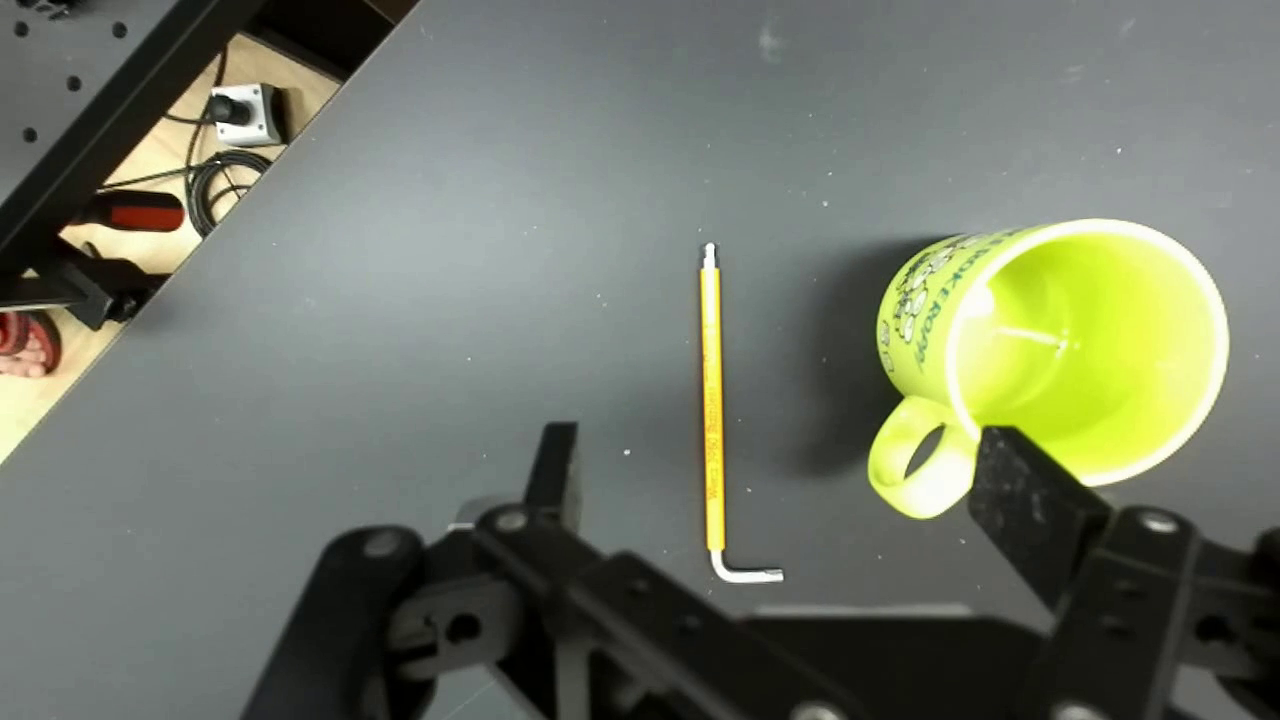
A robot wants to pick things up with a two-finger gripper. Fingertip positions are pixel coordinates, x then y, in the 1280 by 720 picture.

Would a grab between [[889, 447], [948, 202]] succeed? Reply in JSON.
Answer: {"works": false, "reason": "slips"}

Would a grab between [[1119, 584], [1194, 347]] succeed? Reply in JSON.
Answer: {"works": false, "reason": "slips"}

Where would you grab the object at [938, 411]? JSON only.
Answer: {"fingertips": [[1036, 464], [1121, 218]]}

